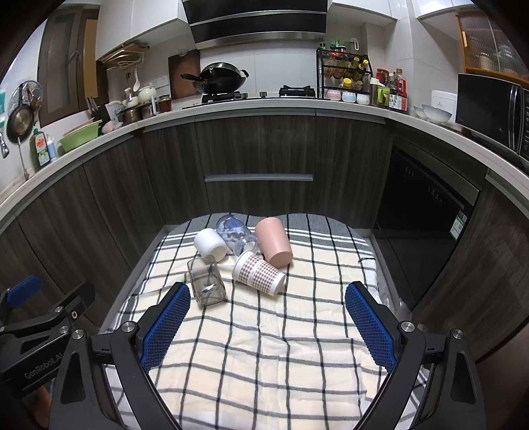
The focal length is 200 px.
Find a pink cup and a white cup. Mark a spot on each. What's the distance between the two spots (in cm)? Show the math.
Pink cup: at (270, 233), depth ≈ 47.5 cm
White cup: at (208, 242), depth ≈ 46.4 cm
Difference in the image plane ≈ 14.8 cm
Depth difference = 47.5 - 46.4 = 1.1 cm
Straight-line distance = sqrt(difference in the image plane^2 + depth difference^2) = sqrt(14.8^2 + 1.1^2) = 14.8 cm
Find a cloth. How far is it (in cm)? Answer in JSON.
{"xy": [287, 360], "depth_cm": 29.3}
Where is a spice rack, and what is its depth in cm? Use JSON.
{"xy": [329, 62], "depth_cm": 92.2}
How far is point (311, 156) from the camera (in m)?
0.967
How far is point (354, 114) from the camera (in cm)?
80.3
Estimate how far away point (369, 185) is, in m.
1.012
